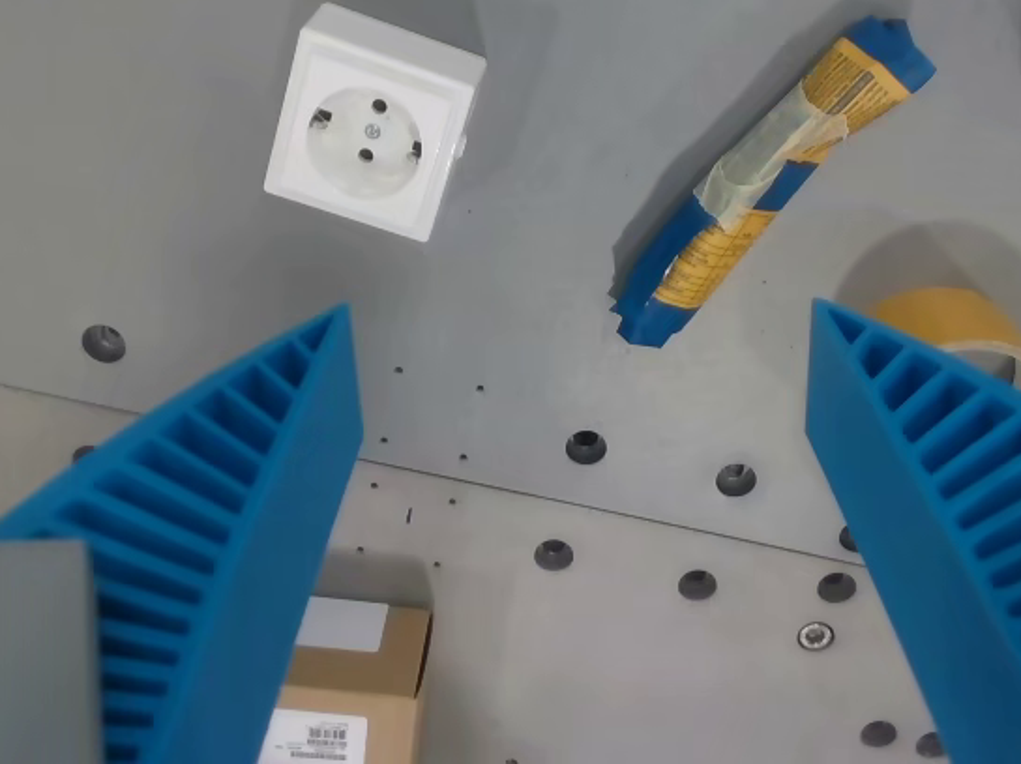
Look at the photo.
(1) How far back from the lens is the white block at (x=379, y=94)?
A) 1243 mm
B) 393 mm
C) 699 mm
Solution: B
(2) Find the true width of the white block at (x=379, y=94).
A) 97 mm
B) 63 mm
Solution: B
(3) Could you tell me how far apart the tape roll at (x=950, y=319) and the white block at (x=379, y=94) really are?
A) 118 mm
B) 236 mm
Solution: B
